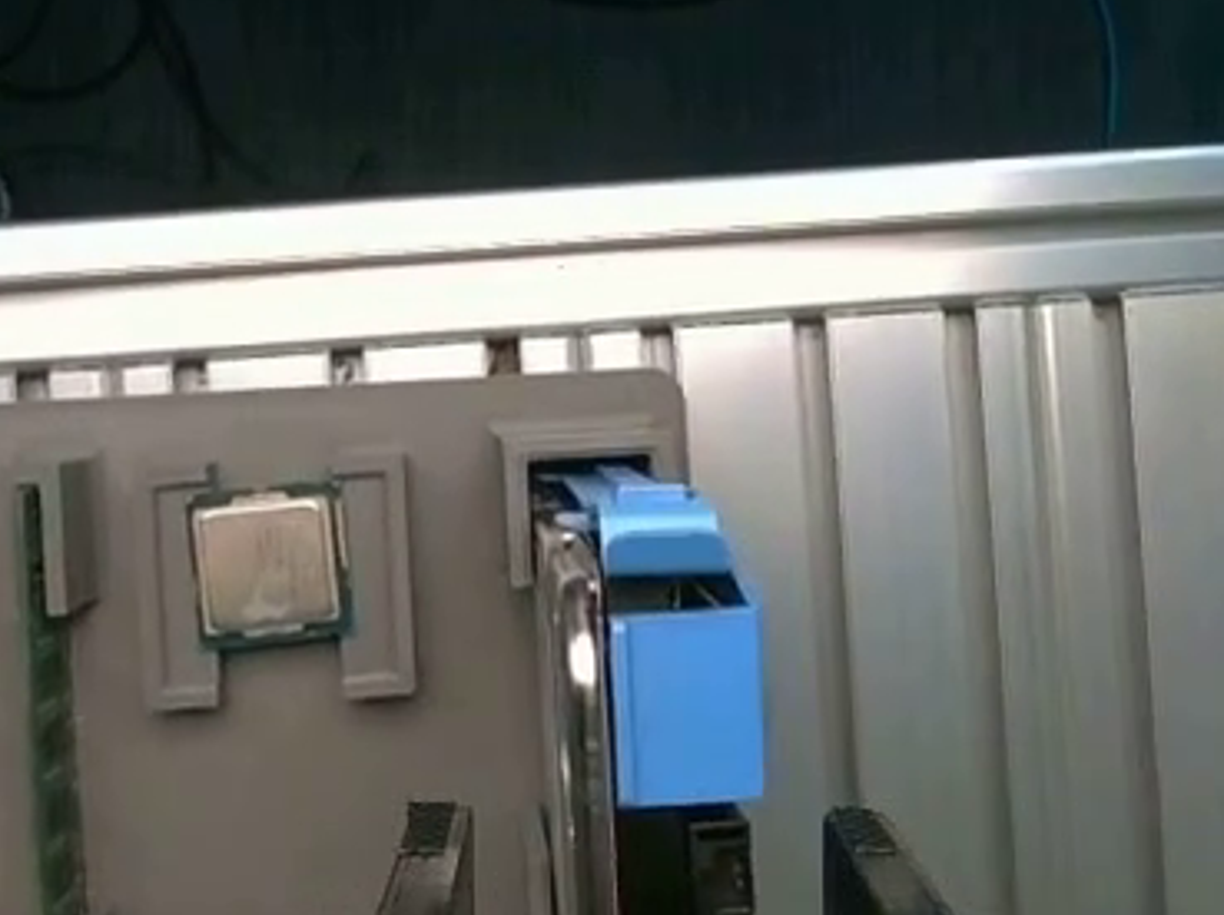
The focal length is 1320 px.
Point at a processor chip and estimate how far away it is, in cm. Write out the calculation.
Pixel: (267, 568)
Edges: (193, 572), (342, 560)
Apparent size = √((342 - 193)² + (572 - 560)²) = 149 px
Real size ≈ 3.5 cm
Distance = focal length × real size / apparent size = 1320 × 3.5 / 149 = 31.0 cm
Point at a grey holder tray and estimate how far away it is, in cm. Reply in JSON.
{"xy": [253, 827], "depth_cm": 32.3}
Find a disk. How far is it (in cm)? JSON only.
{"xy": [651, 661], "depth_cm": 17.7}
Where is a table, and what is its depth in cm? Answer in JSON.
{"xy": [1146, 641], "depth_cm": 34.2}
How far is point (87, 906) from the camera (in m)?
0.32
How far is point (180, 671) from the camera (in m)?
0.32
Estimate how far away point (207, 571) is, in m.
0.31
